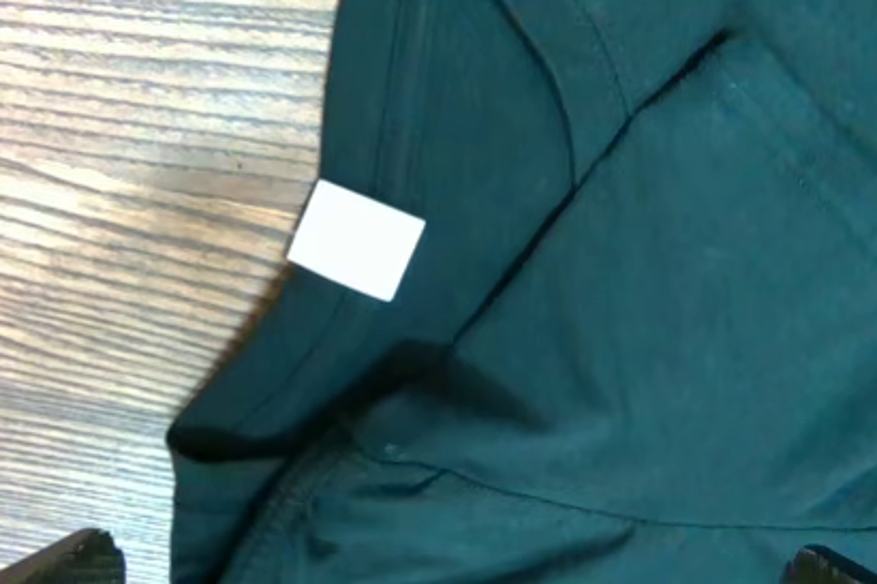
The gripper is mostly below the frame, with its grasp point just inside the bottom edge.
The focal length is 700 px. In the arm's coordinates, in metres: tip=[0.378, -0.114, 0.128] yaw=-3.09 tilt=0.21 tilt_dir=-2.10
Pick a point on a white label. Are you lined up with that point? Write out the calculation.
White label: pixel (356, 238)
Going straight down, the gripper lands at: (405, 315)
Offset right in the picture ~ -0.015 m
Offset up in the picture ~ 0.025 m
Picture right, in the arm's axes = (cos(yaw), sin(yaw)) = (cos(-3.09), sin(-3.09)) = (-0.999, -0.052)
Picture up, in the arm's axes = (-sin(yaw), cos(yaw)) = (0.052, -0.999)
Move = offset right * picture right + offset up * picture up = -0.015 * (-0.999, -0.052) + 0.025 * (0.052, -0.999) = (0.016, -0.024) m
Target = tip + move = (0.378, -0.114) + (0.016, -0.024) = (0.394, -0.138) m
Length of the move = sqrt(0.016**2 + (-0.024)**2) = 0.029 m
Lined up (within 0.02 m)? 0.029 >= 0.02, so no
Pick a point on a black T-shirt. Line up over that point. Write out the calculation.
Black T-shirt: pixel (749, 341)
Going straight down, the gripper lands at: (405, 315)
Offset right in the picture ~ 0.116 m
Offset up in the picture ~ -0.011 m
Picture right, in the arm's axes = (cos(yaw), sin(yaw)) = (cos(-3.09), sin(-3.09)) = (-0.999, -0.052)
Picture up, in the arm's axes = (-sin(yaw), cos(yaw)) = (0.052, -0.999)
Move = offset right * picture right + offset up * picture up = 0.116 * (-0.999, -0.052) + (-0.011) * (0.052, -0.999) = (-0.116, 0.005) m
Target = tip + move = (0.378, -0.114) + (-0.116, 0.005) = (0.262, -0.109) m
Length of the move = sqrt((-0.116)**2 + 0.005**2) = 0.116 m
Lined up already (within 0.02 m)? 0.116 >= 0.02, so no
